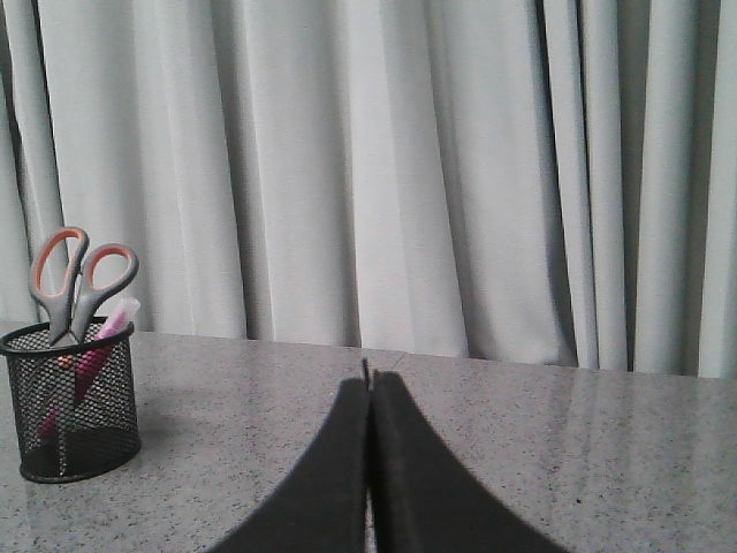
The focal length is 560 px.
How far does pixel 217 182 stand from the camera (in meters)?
0.712

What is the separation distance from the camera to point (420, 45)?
617 millimetres

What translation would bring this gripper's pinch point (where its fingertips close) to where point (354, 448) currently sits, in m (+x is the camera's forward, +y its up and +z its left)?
(-0.034, 0.005, 0.003)

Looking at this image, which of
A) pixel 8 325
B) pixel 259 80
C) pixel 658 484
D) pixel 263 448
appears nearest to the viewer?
pixel 658 484

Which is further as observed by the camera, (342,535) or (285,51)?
(285,51)

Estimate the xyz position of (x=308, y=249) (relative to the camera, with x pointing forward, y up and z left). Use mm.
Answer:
(698, 19, 80)

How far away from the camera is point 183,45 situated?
2.219 ft

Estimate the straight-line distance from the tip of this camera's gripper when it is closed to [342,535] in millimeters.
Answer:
54

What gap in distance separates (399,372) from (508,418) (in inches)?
5.67

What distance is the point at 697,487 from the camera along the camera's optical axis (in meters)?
0.368

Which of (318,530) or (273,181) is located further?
(273,181)

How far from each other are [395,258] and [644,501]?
0.363 m

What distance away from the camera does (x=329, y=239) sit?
0.699 m

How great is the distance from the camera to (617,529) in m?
0.328

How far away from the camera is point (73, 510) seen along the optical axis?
1.166 feet

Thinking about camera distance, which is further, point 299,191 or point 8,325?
point 8,325

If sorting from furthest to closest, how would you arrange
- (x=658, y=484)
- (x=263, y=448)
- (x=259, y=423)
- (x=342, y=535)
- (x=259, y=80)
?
(x=259, y=80)
(x=259, y=423)
(x=263, y=448)
(x=658, y=484)
(x=342, y=535)

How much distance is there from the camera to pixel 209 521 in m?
0.342

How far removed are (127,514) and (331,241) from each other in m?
0.407

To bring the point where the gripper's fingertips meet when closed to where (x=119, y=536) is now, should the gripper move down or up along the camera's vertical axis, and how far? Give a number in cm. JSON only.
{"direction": "down", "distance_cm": 12.5}

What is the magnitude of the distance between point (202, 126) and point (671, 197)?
53.4cm

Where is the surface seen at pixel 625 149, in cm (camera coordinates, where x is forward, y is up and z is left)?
(59.0, 12.0, -26.3)

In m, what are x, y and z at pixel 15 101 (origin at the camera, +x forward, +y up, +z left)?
(0.780, 0.223, 0.490)

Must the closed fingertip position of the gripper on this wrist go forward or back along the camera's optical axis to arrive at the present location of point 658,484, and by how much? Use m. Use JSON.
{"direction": "forward", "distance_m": 0.255}

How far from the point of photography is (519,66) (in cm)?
59.5

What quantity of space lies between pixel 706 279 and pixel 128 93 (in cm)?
73.7

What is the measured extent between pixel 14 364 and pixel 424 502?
42.7 cm
